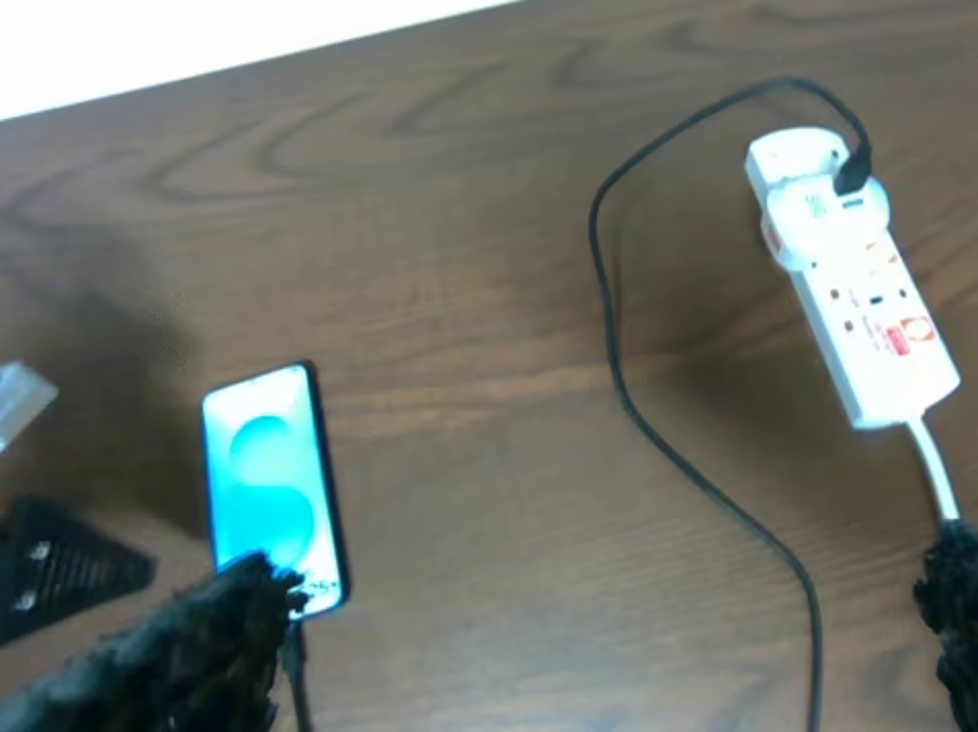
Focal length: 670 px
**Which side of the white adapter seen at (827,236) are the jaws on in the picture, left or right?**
Left

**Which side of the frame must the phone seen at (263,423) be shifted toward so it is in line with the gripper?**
Right

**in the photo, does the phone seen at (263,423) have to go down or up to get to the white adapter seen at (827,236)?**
Up

